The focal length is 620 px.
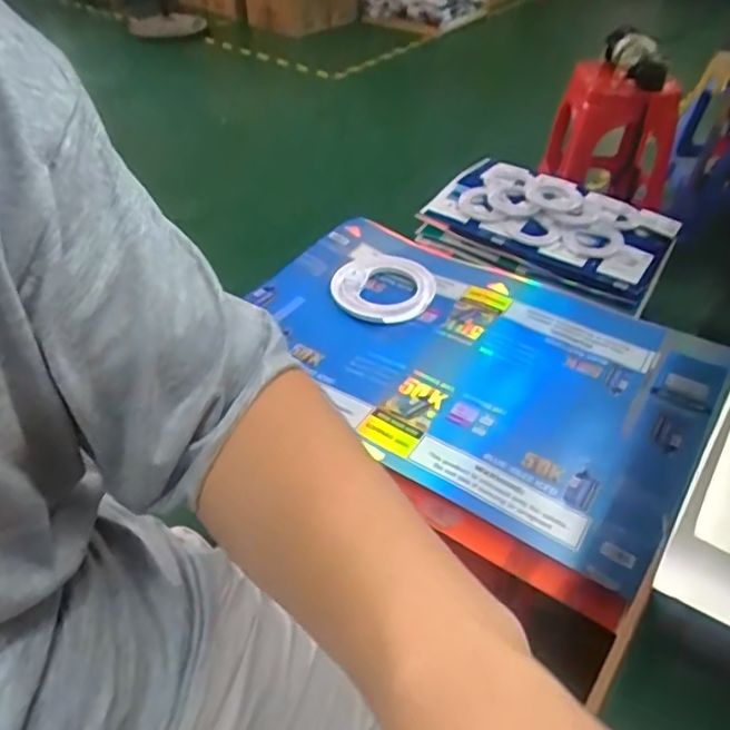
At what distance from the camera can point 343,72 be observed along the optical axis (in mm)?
2650

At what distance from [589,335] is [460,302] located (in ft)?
0.542

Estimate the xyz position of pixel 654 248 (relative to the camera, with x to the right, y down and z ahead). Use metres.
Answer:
(0.655, -0.263, 1.405)

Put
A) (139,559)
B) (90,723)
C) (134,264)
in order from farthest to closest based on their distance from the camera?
(139,559) > (90,723) > (134,264)

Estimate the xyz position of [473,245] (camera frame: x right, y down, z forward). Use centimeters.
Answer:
(25.8, -28.4, 147.7)

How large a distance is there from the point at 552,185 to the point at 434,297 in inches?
34.21

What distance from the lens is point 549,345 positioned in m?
0.751

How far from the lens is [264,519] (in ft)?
0.916

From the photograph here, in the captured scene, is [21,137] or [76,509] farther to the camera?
[76,509]

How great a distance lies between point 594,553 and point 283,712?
0.293 metres

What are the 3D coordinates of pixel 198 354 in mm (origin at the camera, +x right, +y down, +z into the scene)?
(-77, -5, 288)

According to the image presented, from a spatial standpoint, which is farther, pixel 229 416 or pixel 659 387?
pixel 659 387

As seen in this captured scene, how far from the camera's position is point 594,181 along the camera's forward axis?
1986mm

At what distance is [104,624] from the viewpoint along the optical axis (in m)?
0.374

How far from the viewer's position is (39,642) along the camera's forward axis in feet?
1.033

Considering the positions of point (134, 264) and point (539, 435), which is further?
point (539, 435)

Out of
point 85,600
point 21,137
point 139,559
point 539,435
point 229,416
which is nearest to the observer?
point 21,137

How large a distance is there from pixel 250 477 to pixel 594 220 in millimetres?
1326

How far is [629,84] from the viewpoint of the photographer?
1.480 meters

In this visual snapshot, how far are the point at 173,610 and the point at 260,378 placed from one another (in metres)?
0.219

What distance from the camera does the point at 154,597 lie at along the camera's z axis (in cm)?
43.2

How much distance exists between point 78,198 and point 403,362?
1.724ft

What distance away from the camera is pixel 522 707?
16.2cm
